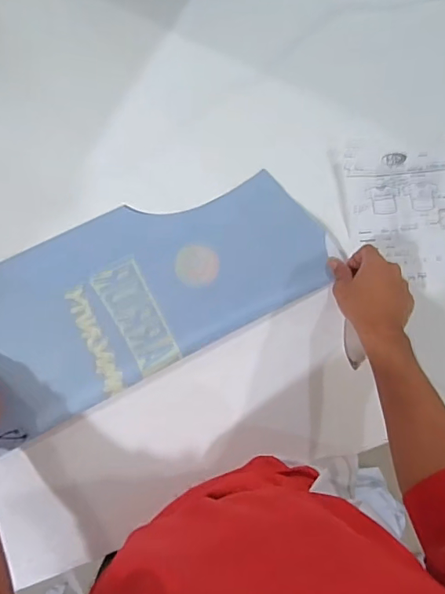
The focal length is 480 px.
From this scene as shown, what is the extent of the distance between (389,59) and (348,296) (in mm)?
397

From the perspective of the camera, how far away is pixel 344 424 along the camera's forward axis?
0.60 metres

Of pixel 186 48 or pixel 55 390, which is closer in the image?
pixel 55 390

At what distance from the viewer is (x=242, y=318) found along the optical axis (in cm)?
62.4

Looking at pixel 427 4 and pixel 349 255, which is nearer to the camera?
pixel 349 255

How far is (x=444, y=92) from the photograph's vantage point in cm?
67.1

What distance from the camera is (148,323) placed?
2.031 feet

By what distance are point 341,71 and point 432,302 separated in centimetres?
36.0

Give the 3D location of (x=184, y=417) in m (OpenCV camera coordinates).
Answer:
(-0.046, 0.147, 0.608)

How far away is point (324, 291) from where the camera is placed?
2.032 ft

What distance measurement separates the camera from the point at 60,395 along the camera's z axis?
23.81 inches

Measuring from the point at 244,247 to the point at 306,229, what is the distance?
0.284 ft

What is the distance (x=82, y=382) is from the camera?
1.994 feet

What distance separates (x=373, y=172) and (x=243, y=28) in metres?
0.29

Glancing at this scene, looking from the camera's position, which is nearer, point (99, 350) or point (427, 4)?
point (99, 350)

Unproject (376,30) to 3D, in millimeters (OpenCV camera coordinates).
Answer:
(238, -412, 697)

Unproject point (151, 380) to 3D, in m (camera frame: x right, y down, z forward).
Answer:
(-0.087, 0.102, 0.609)

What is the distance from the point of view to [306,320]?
61.9 centimetres

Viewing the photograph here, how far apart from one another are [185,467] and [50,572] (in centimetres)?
18.1

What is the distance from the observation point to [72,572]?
1.882 feet

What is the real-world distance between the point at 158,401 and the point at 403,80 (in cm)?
57.4
